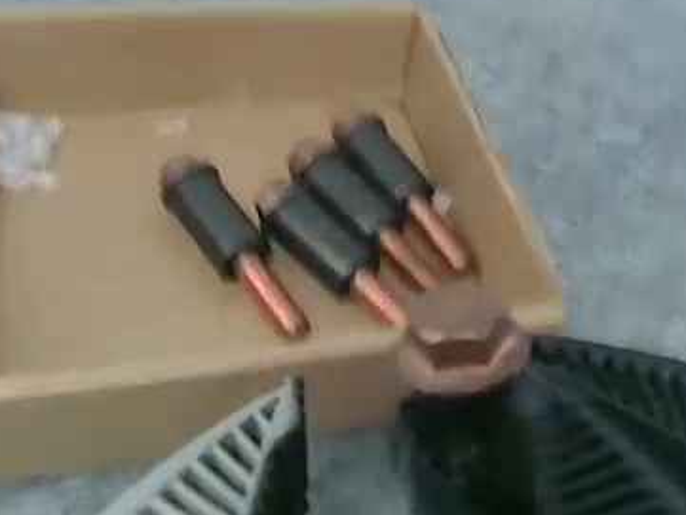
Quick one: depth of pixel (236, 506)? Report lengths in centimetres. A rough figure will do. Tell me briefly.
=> Along the camera's viewing axis, pixel (236, 506) is 10 centimetres out.
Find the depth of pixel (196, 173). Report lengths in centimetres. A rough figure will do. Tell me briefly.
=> Pixel (196, 173) appears at a camera distance of 26 centimetres.
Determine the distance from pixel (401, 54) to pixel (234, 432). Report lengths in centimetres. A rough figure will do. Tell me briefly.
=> The distance from pixel (401, 54) to pixel (234, 432) is 22 centimetres.
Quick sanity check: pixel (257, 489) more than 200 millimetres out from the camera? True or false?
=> false
